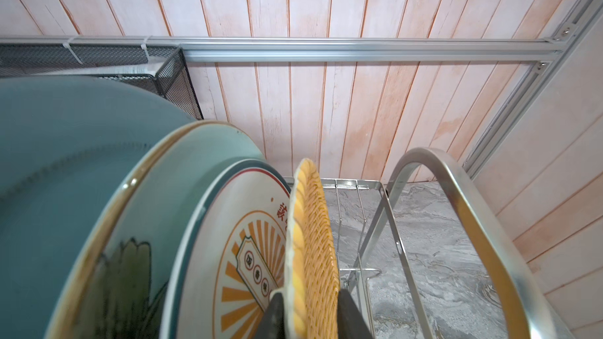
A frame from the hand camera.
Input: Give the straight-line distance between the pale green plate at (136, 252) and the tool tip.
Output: I'd put it at 6.9cm.
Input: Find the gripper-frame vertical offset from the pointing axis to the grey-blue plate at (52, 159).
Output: You'd move 5.2cm up.
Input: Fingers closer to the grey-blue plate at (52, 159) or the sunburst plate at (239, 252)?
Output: Closer one's the sunburst plate.
